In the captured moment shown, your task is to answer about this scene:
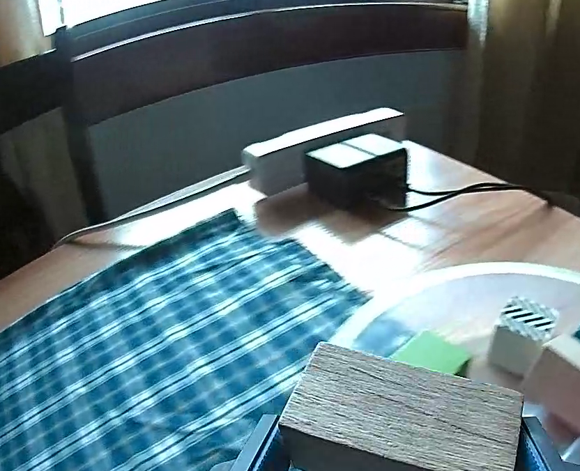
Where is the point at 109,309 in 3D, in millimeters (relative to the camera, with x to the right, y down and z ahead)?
(-138, 49, 302)

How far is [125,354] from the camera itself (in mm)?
260

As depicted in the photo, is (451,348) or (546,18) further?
(546,18)

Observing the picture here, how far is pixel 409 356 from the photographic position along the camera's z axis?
189mm

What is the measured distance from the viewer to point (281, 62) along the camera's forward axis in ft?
2.386

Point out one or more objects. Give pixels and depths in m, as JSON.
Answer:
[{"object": "white power strip", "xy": [278, 167], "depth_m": 0.400}, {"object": "blue plaid cloth", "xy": [70, 395], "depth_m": 0.236}, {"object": "flat brown wooden block", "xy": [404, 430], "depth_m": 0.093}, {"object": "black adapter", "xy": [355, 168], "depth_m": 0.364}]

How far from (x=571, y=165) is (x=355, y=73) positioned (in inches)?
30.94

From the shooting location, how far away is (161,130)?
677 millimetres

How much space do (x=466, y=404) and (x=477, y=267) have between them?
0.155 meters

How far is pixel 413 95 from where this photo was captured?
889 millimetres

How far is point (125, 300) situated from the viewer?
0.308 m

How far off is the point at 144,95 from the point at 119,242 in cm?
34.8

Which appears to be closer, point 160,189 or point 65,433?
point 65,433

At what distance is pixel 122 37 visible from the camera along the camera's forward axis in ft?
2.193

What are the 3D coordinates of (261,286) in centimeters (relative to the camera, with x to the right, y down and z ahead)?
(-2.0, 3.5, 29.6)

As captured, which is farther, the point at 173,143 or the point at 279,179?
the point at 173,143

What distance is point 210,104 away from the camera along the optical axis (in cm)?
70.2

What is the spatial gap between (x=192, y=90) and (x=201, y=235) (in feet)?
1.326
